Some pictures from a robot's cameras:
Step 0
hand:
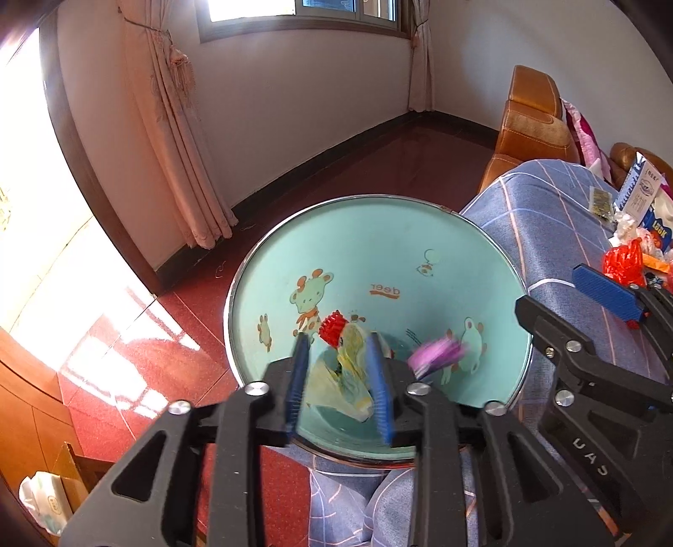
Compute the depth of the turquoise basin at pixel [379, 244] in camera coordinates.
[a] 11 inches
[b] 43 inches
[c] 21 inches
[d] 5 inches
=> [a]
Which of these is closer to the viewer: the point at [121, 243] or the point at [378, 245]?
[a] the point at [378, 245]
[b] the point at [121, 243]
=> [a]
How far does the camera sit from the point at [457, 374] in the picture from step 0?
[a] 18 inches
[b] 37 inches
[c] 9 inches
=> [c]
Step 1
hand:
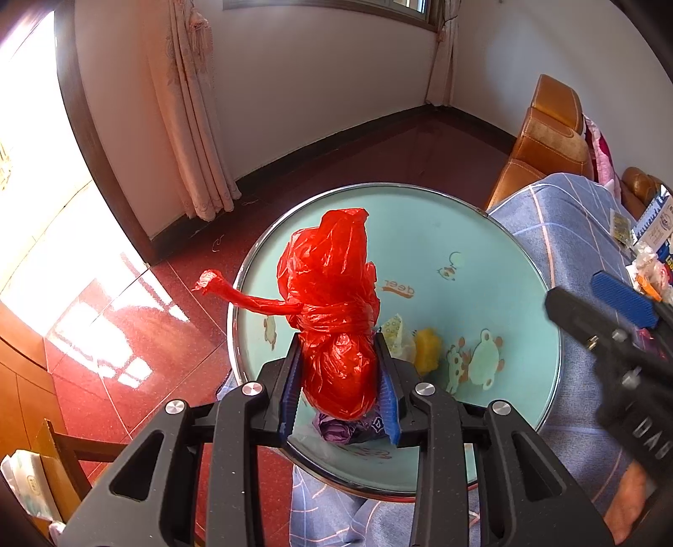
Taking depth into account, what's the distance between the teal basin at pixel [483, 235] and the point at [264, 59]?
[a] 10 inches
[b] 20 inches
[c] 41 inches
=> [c]
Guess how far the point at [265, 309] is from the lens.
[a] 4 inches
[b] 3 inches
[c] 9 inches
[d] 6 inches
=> [a]
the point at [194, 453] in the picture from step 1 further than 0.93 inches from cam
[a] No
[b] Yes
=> [b]
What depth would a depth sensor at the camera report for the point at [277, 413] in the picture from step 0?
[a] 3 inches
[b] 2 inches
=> [a]
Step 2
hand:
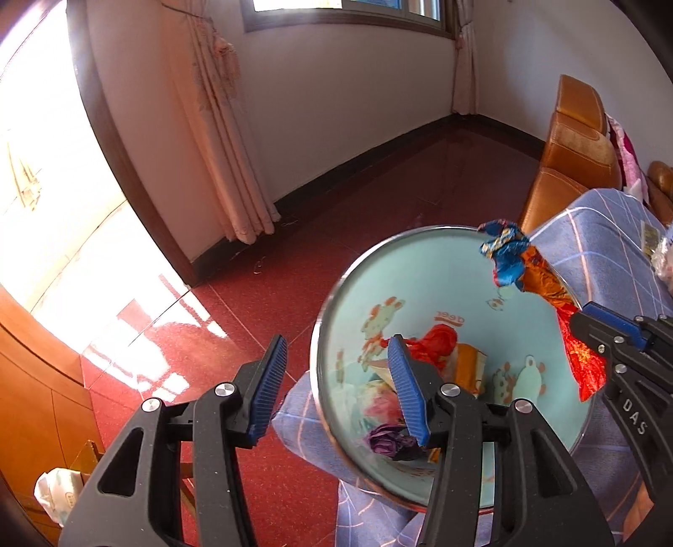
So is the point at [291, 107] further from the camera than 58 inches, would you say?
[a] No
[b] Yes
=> [a]
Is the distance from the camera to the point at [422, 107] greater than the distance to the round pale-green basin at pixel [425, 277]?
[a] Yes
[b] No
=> [a]
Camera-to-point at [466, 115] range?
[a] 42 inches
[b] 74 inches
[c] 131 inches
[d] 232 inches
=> [b]
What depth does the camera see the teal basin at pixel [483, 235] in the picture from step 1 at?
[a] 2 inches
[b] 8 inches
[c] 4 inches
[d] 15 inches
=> [b]
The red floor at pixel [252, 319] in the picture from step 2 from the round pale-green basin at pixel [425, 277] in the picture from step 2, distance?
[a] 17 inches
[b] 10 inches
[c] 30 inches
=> [c]
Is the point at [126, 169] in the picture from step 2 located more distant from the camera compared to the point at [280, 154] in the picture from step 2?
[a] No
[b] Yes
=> [a]
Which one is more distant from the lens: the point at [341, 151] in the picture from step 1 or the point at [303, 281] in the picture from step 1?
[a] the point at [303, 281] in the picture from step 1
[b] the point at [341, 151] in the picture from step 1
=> [b]
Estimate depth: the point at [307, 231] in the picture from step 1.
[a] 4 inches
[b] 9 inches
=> [a]
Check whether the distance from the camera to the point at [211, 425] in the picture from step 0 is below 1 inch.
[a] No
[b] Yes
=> [a]
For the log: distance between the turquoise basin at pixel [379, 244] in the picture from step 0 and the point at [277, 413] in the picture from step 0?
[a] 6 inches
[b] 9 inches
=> [b]
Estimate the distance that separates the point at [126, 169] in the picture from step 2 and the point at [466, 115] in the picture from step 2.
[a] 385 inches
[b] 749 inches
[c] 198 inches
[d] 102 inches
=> [d]
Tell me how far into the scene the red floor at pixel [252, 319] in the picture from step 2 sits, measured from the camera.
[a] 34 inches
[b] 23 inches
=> [a]
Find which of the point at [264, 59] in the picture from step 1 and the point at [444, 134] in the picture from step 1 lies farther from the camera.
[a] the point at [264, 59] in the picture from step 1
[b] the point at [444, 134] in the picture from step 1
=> [b]
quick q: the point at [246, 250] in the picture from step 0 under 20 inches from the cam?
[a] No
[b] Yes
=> [a]
